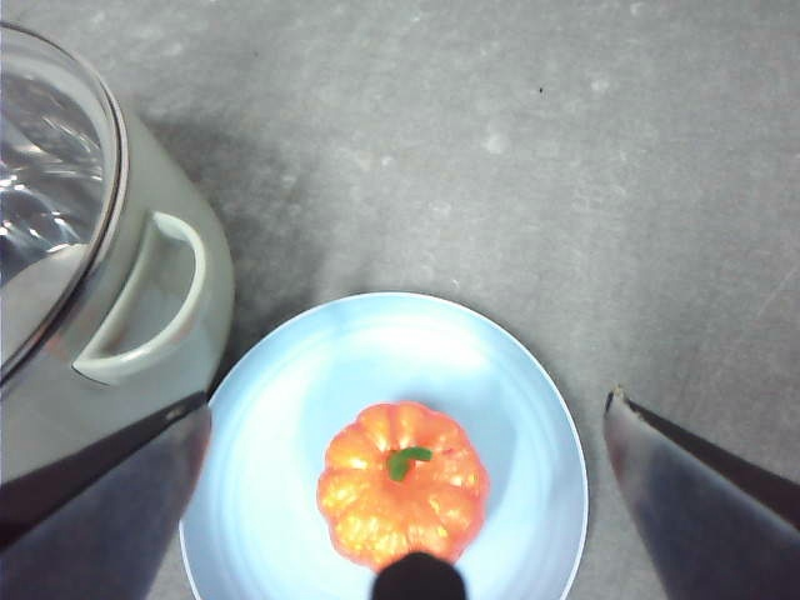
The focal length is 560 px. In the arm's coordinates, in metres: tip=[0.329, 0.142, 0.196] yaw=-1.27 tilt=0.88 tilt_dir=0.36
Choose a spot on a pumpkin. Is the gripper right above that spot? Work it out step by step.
Pumpkin: pixel (404, 480)
Where the gripper would land: (428, 498)
Offset right in the picture ~ -0.010 m
Offset up in the picture ~ 0.007 m
Picture right, in the arm's axes = (cos(yaw), sin(yaw)) = (cos(-1.27), sin(-1.27)) = (0.296, -0.955)
Picture up, in the arm's axes = (-sin(yaw), cos(yaw)) = (0.955, 0.296)
Move = offset right * picture right + offset up * picture up = -0.010 * (0.296, -0.955) + 0.007 * (0.955, 0.296) = (0.004, 0.012) m
Target = tip + move = (0.329, 0.142) + (0.004, 0.012) = (0.333, 0.154) m
Length of the move = sqrt(0.004**2 + 0.012**2) = 0.013 m
Lined up (within 0.02 m)? 0.013 < 0.02, so yes
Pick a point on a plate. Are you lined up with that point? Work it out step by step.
Plate: pixel (354, 353)
Where the gripper would land: (428, 498)
Offset right in the picture ~ -0.043 m
Offset up in the picture ~ 0.088 m
Picture right, in the arm's axes = (cos(yaw), sin(yaw)) = (cos(-1.27), sin(-1.27)) = (0.296, -0.955)
Picture up, in the arm's axes = (-sin(yaw), cos(yaw)) = (0.955, 0.296)
Move = offset right * picture right + offset up * picture up = -0.043 * (0.296, -0.955) + 0.088 * (0.955, 0.296) = (0.071, 0.067) m
Target = tip + move = (0.329, 0.142) + (0.071, 0.067) = (0.400, 0.209) m
Length of the move = sqrt(0.071**2 + 0.067**2) = 0.098 m
Lined up (within 0.02 m)? 0.098 >= 0.02, so no
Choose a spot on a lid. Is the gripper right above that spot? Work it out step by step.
Lid: pixel (59, 150)
Where the gripper would land: (428, 498)
Offset right in the picture ~ -0.197 m
Offset up in the picture ~ 0.176 m
Picture right, in the arm's axes = (cos(yaw), sin(yaw)) = (cos(-1.27), sin(-1.27)) = (0.296, -0.955)
Picture up, in the arm's axes = (-sin(yaw), cos(yaw)) = (0.955, 0.296)
Move = offset right * picture right + offset up * picture up = -0.197 * (0.296, -0.955) + 0.176 * (0.955, 0.296) = (0.110, 0.240) m
Target = tip + move = (0.329, 0.142) + (0.110, 0.240) = (0.439, 0.382) m
Length of the move = sqrt(0.110**2 + 0.240**2) = 0.264 m
Lined up (within 0.02 m)? 0.264 >= 0.02, so no
